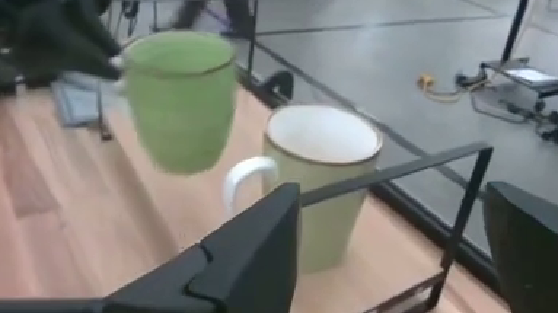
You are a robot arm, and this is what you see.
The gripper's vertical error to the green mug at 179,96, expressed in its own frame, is 5.6 cm down.
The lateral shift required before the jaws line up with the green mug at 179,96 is 13.9 cm to the left.
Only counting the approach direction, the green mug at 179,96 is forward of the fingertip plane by 24.7 cm.
